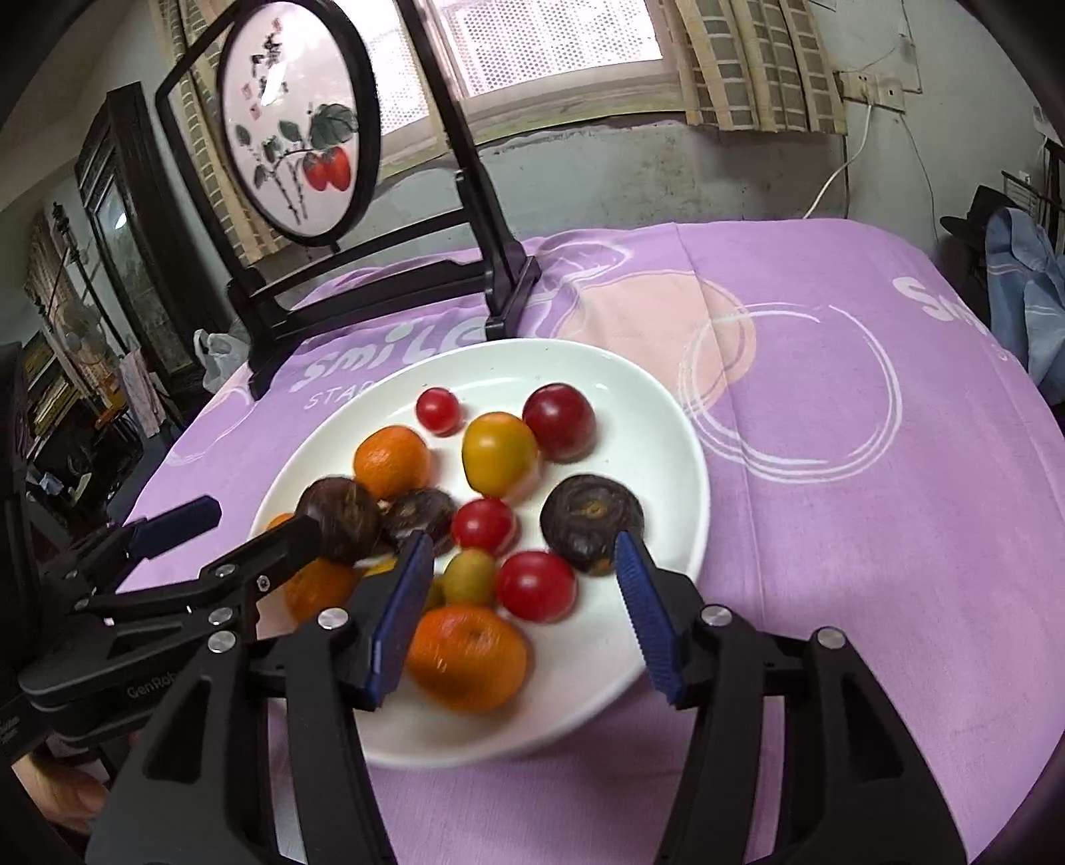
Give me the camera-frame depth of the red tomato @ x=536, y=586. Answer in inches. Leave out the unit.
5.7
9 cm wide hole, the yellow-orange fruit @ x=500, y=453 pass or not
Yes
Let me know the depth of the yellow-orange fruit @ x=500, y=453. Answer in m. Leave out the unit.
0.187
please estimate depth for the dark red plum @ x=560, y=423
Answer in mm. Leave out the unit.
201
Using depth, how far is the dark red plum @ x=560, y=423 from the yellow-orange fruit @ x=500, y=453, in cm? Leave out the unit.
3.5
